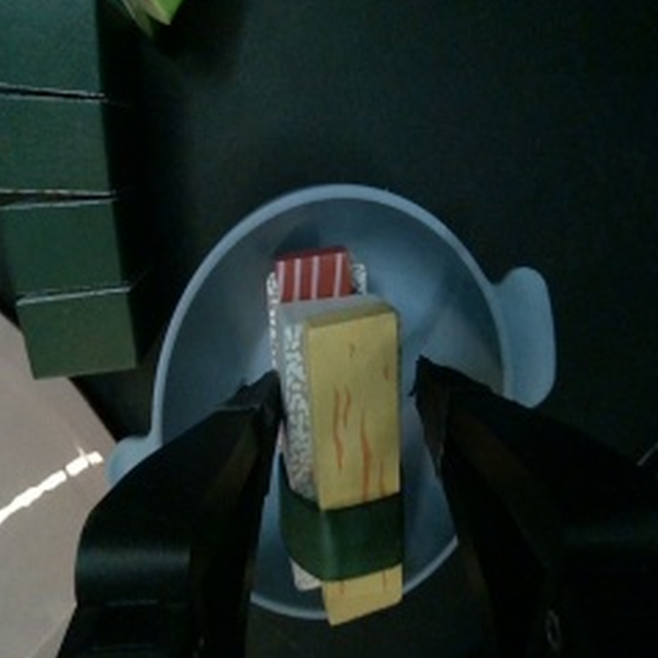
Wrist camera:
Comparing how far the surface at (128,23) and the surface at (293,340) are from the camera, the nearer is the surface at (293,340).
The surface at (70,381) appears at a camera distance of 183 millimetres.
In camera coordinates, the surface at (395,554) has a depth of 140 millimetres.
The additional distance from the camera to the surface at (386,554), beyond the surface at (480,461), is 40 millimetres.
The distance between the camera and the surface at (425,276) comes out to 173 millimetres.
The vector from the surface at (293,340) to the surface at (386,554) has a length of 61 millimetres.
